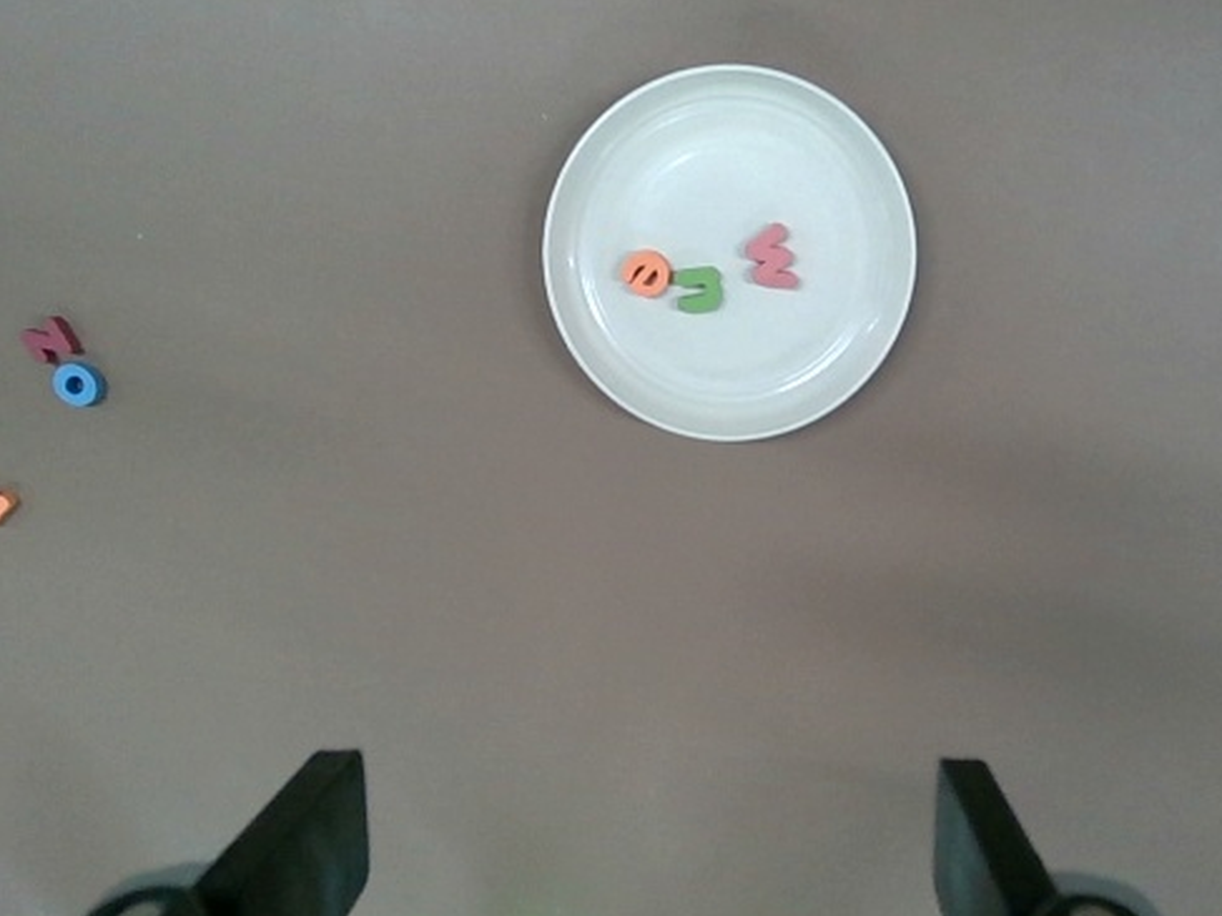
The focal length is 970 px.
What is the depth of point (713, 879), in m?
0.64
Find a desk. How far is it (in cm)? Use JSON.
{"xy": [1173, 573], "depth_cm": 58.0}
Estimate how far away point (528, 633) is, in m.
0.60
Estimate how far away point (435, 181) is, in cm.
53.2
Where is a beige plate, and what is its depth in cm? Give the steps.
Position in the image: (841, 360)
Edges: (543, 253), (917, 253)
Size in the image = 917 − 543 = 374 px
Actual size ≈ 19.8 cm
Depth = focal length × actual size / size in the image = 970 × 19.8 / 374 = 51.4 cm
